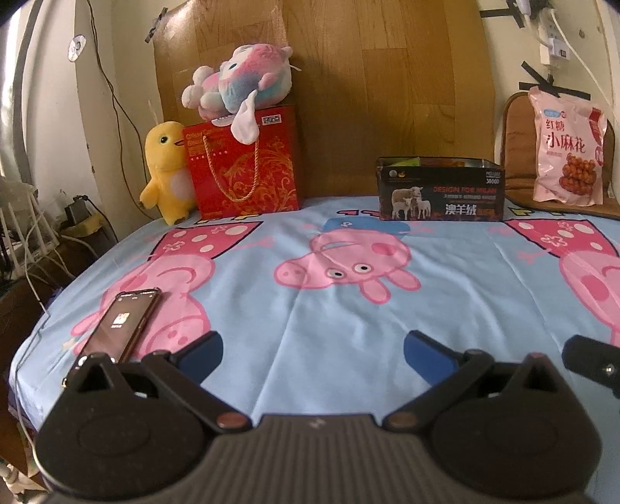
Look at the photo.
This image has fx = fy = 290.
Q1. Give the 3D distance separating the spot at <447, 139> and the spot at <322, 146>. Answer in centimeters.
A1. 25.9cm

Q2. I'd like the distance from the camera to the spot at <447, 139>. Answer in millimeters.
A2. 505mm

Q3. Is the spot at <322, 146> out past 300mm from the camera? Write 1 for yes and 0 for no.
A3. 1

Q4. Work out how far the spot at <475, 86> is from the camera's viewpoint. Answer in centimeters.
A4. 42.2cm

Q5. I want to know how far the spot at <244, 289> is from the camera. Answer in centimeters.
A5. 30.5cm

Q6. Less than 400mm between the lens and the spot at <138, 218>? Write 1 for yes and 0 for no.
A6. 0

